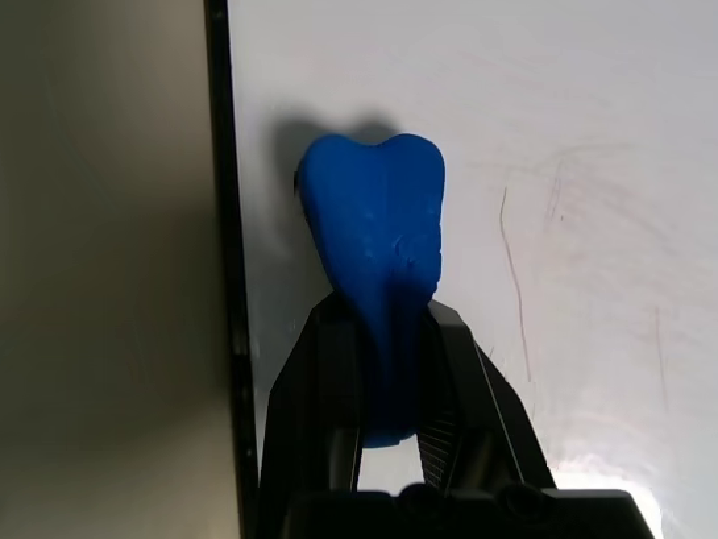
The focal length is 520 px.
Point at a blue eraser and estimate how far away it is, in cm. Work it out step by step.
Position in the image: (370, 197)
Edge pixels: (371, 145), (371, 446)
Apparent size = 446 - 145 = 301 px
Physical size ≈ 6.8 cm
Depth = focal length · physical size / apparent size = 520 · 6.8 / 301 = 11.7 cm
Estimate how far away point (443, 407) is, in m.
0.096
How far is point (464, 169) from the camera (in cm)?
15.3
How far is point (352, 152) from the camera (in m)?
0.119
